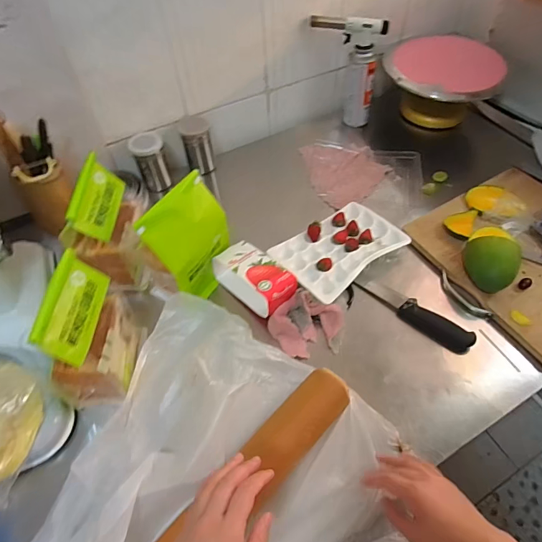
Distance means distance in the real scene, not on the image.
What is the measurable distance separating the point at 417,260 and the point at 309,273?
0.720ft

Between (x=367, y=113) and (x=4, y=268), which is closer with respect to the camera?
(x=4, y=268)

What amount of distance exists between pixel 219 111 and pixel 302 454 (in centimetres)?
73.9

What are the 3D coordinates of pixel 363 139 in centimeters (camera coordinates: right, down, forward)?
(24.8, -34.5, 103.3)

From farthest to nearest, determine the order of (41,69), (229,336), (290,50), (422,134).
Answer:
(422,134), (290,50), (41,69), (229,336)

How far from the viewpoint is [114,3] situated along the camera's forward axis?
2.234 feet

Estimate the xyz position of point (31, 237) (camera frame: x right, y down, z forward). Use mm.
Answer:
(-495, -68, 838)

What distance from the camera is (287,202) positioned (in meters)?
0.966

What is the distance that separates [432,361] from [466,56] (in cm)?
76.2

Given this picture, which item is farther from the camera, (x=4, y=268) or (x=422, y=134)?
(x=422, y=134)

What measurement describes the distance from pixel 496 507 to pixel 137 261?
1201 millimetres

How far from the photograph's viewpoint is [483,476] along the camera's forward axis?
118.0 cm

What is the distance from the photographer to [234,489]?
363 millimetres

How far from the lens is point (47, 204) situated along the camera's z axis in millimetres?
761

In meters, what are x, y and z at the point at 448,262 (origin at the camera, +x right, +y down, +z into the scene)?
(0.332, -0.014, 0.708)

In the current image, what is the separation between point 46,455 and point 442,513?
1.700 ft

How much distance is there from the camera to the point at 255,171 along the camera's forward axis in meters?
0.964

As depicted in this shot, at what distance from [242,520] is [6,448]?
1.213 feet

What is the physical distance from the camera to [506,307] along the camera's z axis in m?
0.650

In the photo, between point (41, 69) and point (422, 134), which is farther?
point (422, 134)

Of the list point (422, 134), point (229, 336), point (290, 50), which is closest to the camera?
point (229, 336)

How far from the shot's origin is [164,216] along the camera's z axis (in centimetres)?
57.8

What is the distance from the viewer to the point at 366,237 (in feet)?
2.408
